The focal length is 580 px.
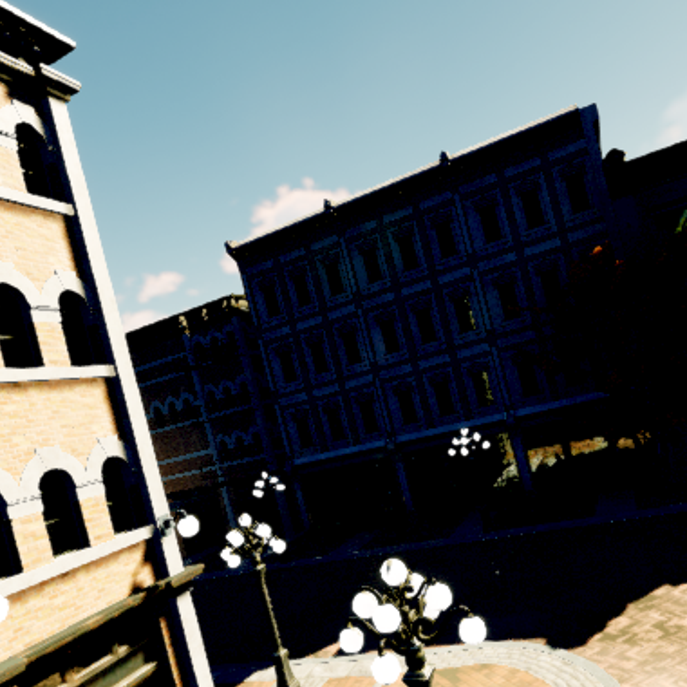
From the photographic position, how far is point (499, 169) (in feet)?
72.2

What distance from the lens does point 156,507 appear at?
884 cm

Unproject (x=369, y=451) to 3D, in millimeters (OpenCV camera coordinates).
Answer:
(1159, 4600, 23906)

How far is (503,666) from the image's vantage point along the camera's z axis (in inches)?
393

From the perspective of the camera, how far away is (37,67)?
9.37m

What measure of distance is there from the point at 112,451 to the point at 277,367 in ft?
57.8

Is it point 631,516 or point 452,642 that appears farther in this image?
point 631,516

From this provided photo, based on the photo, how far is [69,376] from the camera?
27.4 ft

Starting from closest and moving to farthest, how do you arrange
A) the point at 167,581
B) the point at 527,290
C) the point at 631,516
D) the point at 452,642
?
the point at 167,581, the point at 452,642, the point at 631,516, the point at 527,290

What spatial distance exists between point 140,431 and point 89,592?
7.98ft

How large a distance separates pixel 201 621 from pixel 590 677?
13.0m

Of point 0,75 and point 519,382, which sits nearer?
point 0,75

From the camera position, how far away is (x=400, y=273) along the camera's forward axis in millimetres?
23744

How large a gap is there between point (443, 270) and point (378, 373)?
16.0 feet

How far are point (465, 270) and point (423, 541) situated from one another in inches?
409

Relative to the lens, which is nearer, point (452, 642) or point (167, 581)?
point (167, 581)

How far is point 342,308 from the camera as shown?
24766mm

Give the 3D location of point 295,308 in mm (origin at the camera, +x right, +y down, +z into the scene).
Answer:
(-2003, -1399, 25876)

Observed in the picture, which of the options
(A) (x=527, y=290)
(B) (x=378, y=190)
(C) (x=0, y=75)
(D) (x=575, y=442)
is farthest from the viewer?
(B) (x=378, y=190)

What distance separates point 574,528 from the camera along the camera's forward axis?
1709cm

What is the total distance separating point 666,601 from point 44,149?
45.3ft

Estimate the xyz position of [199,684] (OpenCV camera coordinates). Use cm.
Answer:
(-219, 525, 847)

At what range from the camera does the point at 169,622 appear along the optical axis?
855 centimetres
